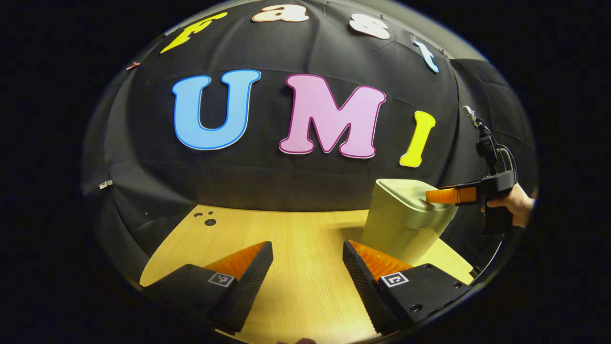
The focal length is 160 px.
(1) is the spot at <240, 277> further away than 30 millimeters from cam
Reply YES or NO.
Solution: YES.
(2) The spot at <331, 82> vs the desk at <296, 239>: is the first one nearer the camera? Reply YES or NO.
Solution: YES.
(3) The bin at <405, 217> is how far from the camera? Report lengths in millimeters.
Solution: About 247 millimeters.
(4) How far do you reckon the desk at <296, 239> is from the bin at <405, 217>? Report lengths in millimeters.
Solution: About 381 millimeters.
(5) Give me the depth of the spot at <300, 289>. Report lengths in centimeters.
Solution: About 29.2 centimeters.
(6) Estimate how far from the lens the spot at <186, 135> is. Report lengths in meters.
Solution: About 0.380 meters.
